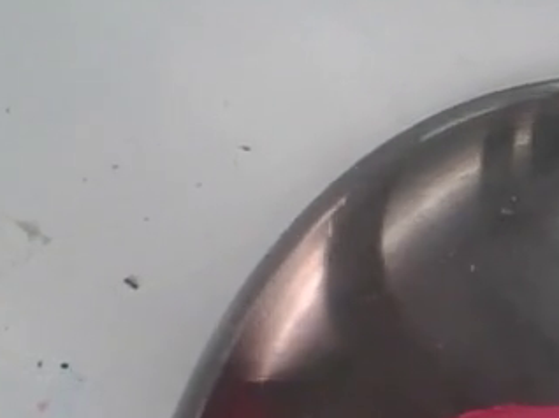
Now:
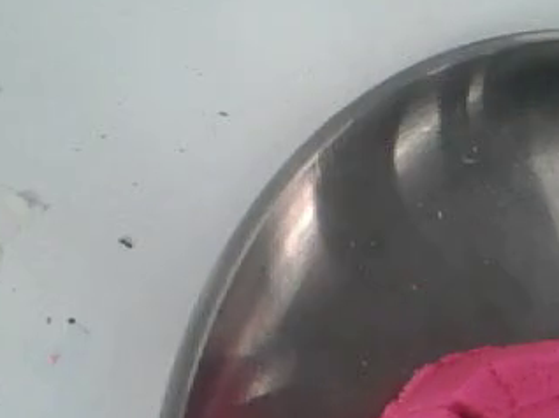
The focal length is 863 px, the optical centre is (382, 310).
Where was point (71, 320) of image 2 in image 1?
[64, 366]
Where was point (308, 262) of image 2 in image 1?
[327, 314]
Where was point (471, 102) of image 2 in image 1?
[519, 147]
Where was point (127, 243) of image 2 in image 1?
[132, 283]
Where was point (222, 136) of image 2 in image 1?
[243, 171]
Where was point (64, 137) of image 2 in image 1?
[73, 165]
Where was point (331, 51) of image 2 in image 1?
[366, 87]
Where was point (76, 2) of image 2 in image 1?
[98, 22]
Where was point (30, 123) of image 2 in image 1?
[38, 148]
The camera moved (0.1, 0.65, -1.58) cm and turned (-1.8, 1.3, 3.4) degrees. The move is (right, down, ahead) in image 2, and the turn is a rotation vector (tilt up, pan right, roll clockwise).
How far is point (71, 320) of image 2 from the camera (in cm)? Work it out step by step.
In image 1: (64, 366)
Lens distortion: small
With the camera's turn undone = (64, 366) rotated by (1.8, -1.3, -3.4) degrees = (45, 359)
Parallax in y = 359 - 320 = 39 px
Pixels from centre = 359 - 310 = 49 px
Depth = (focal length · move down - pixels from centre · move ahead) / parallax = (863 · 0.65 - 49 · (-1.58)) / 39 = (560.95 - (-77.42)) / 39 = 638.37 / 39 = 16.4 cm
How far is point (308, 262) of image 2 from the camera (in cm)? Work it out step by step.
In image 1: (327, 314)
Lens distortion: small
With the camera's turn undone = (327, 314) rotated by (1.8, -1.3, -3.4) degrees = (307, 291)
Parallax in y = 291 - 262 = 29 px
Pixels from centre = 291 - 310 = -19 px
Depth = (focal length · move down - pixels from centre · move ahead) / parallax = (863 · 0.65 - (-19) · (-1.58)) / 29 = (560.95 - 30.02) / 29 = 530.93 / 29 = 18.3 cm
